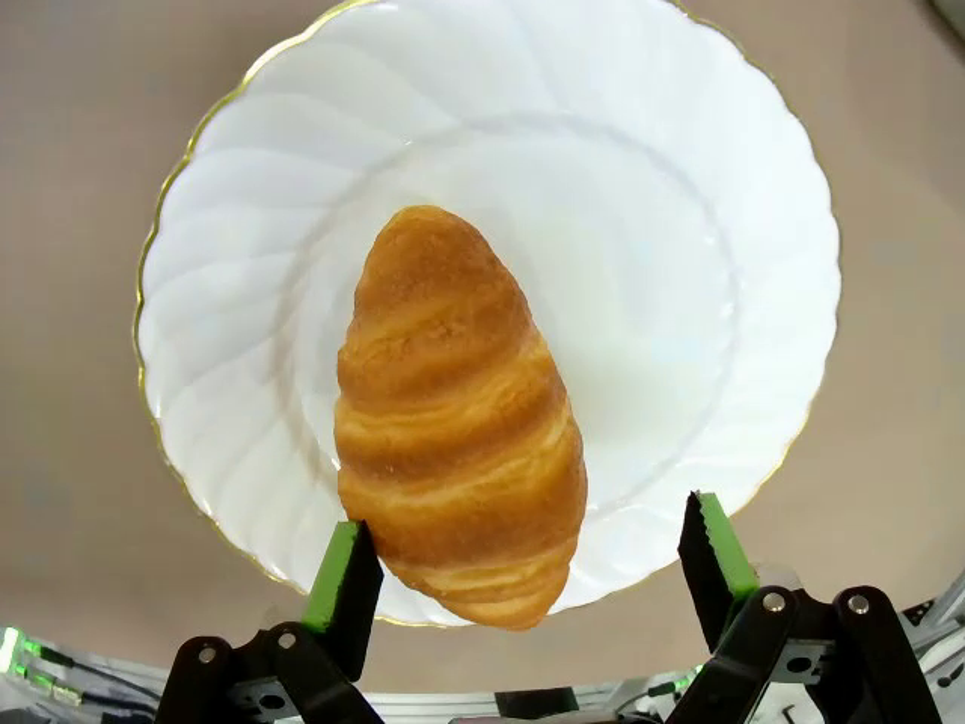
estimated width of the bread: 6.0 cm.
